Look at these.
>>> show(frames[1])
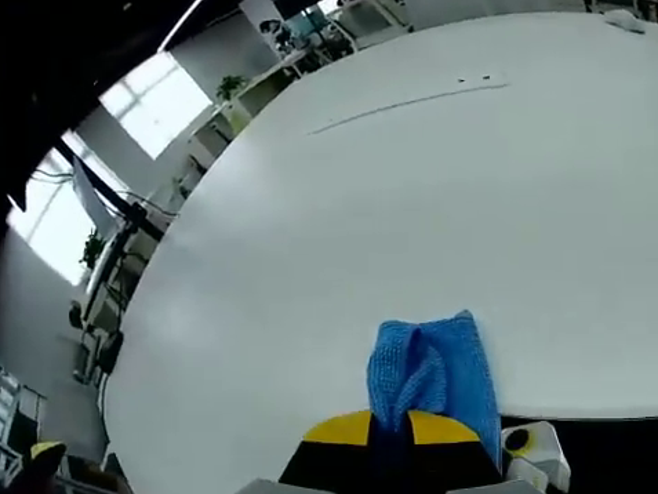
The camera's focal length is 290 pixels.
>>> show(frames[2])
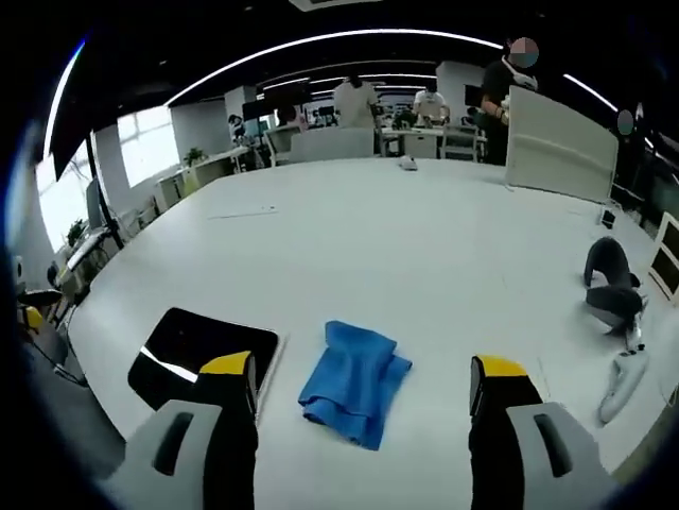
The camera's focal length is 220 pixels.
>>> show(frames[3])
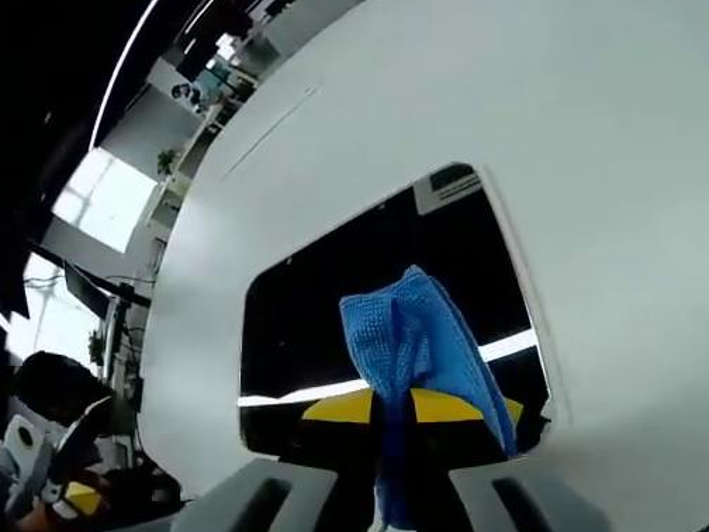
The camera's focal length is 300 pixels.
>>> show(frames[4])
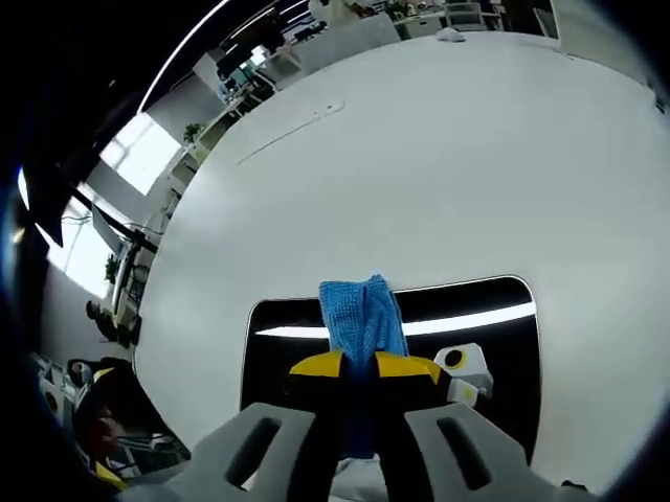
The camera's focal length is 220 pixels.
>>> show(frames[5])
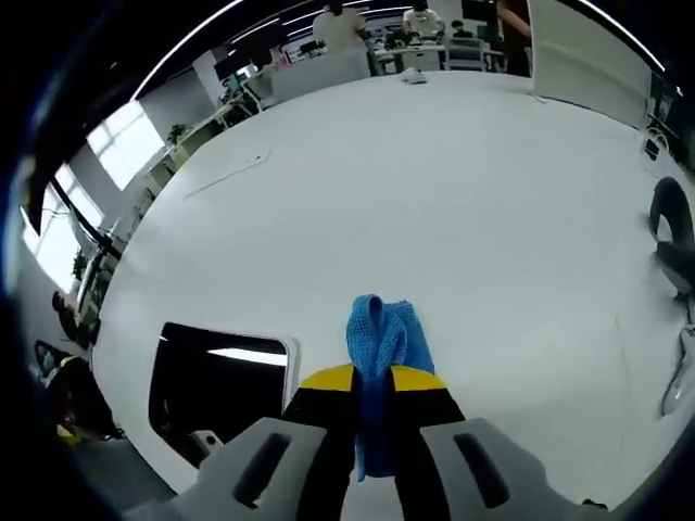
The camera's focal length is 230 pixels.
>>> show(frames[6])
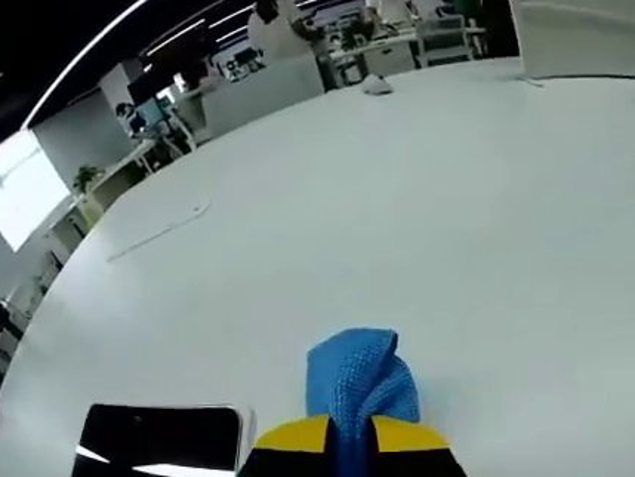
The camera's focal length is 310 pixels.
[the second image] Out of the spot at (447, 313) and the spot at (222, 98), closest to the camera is the spot at (447, 313).
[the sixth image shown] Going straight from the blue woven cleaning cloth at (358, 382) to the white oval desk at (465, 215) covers 20.7 cm.
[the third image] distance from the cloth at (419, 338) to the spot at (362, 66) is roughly 37.0 cm
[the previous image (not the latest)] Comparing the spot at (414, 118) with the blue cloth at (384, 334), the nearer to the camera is the blue cloth at (384, 334).
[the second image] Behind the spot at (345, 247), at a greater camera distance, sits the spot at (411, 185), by 23.9 cm.
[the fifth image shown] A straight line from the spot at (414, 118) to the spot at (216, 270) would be 40.1 cm long.
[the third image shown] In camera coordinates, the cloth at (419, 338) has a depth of 11.4 cm.
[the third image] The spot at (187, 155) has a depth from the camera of 346.9 cm.
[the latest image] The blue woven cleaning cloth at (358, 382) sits 10.7 cm from the camera.
